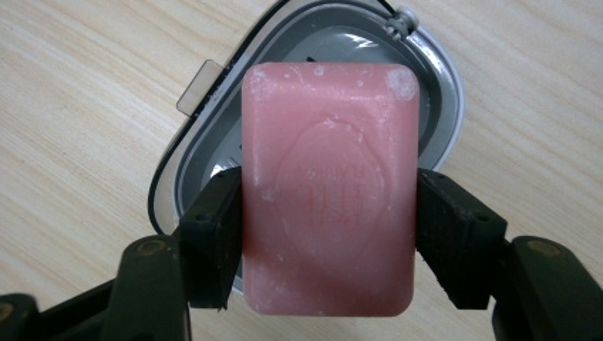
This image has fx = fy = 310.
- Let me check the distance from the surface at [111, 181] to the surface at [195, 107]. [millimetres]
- approx. 73 millimeters
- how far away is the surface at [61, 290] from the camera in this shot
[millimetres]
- approx. 206 millimeters
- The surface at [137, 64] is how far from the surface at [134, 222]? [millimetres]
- approx. 95 millimeters
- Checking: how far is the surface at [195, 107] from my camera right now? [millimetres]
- approx. 175 millimeters
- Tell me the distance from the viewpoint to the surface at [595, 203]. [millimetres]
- approx. 159 millimeters
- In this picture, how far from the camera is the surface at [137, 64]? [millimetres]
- approx. 178 millimeters
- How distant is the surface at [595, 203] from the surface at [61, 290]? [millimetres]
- approx. 323 millimeters
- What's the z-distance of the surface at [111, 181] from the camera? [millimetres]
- approx. 190 millimeters
